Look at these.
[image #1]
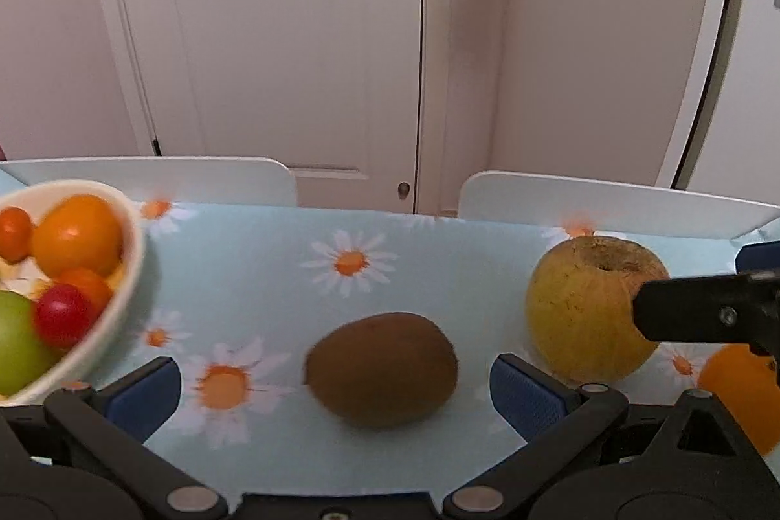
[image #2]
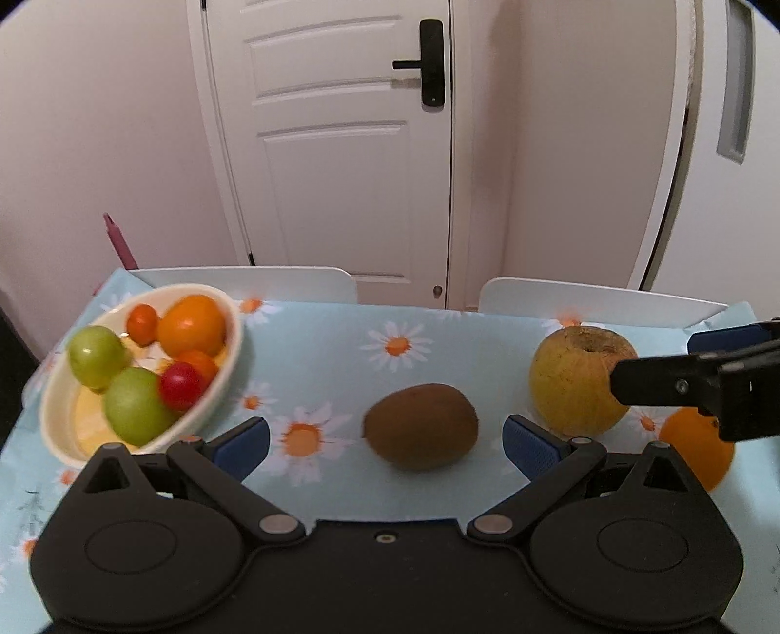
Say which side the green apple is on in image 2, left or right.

left

